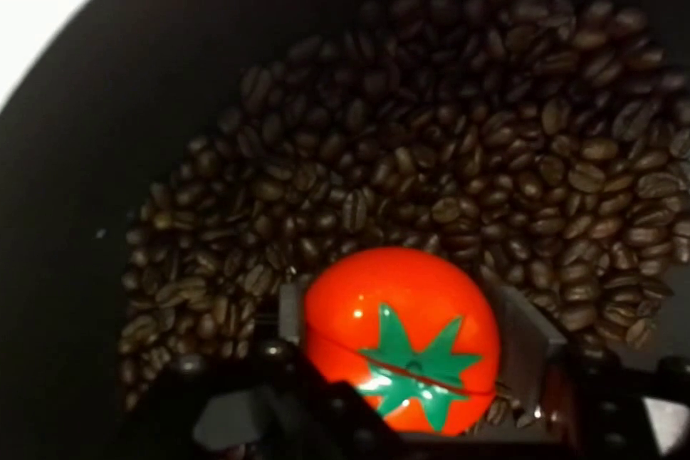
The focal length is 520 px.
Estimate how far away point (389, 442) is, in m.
0.088
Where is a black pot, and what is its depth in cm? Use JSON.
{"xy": [7, 415], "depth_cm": 13.5}
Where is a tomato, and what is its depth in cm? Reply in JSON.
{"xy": [402, 333], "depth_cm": 14.5}
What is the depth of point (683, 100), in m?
0.151
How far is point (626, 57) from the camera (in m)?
0.149
